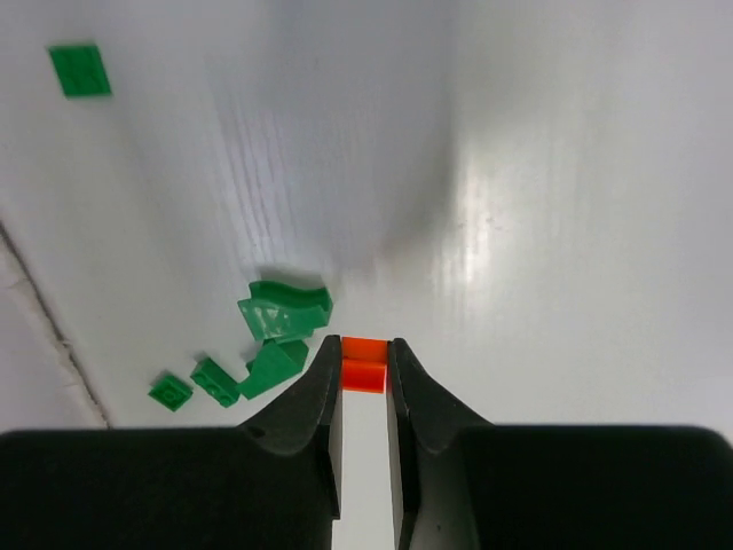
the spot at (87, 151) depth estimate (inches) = 6.5
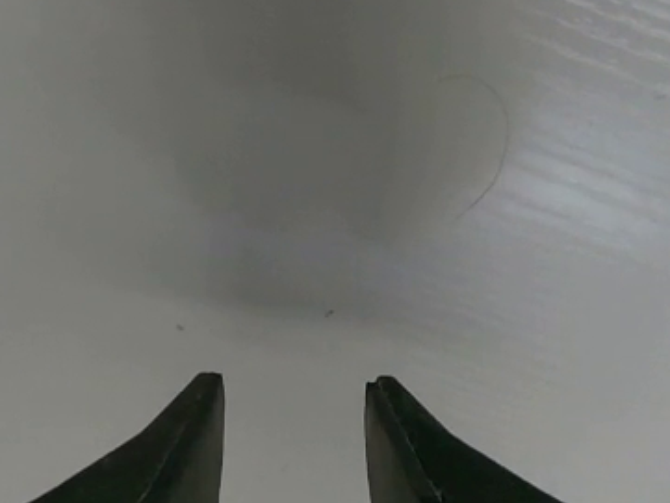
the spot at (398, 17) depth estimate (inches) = 5.3
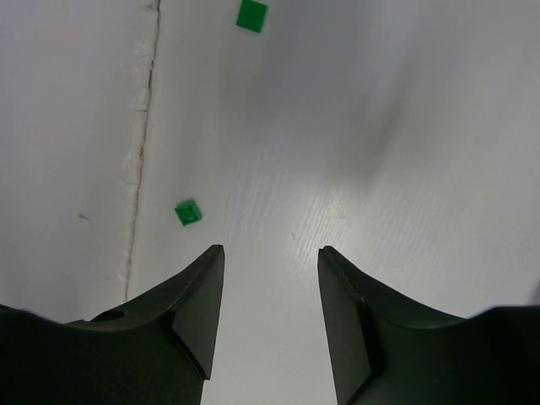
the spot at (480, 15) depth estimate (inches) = 7.3
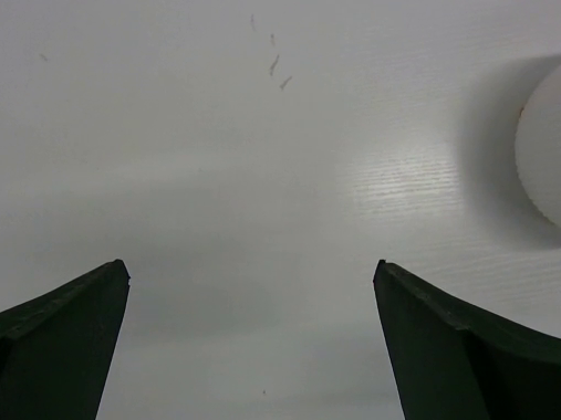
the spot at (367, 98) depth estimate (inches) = 13.9
